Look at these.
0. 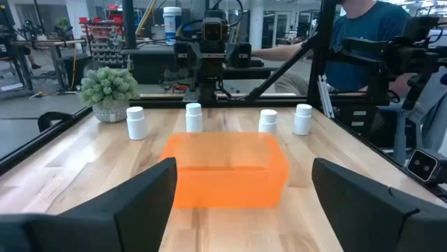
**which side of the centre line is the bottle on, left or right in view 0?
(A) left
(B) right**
A

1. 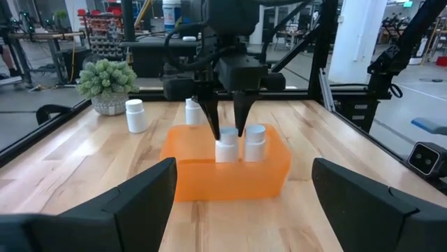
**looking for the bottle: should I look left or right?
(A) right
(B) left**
B

